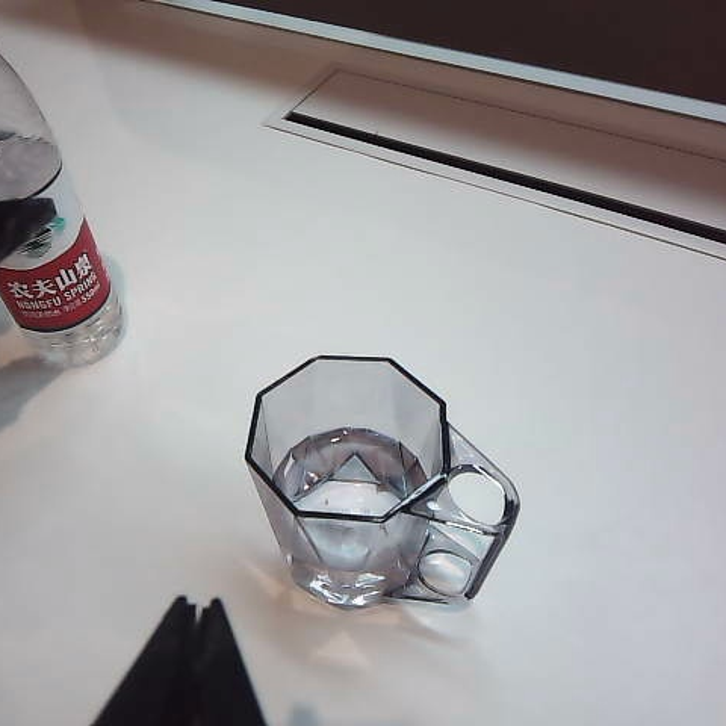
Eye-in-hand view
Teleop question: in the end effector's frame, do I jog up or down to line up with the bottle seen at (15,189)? You'd move down.
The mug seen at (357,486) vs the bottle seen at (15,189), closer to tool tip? I'd say the mug.
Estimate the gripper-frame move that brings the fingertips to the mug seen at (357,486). Go 5.1 cm right, 15.4 cm down and 20.2 cm forward.
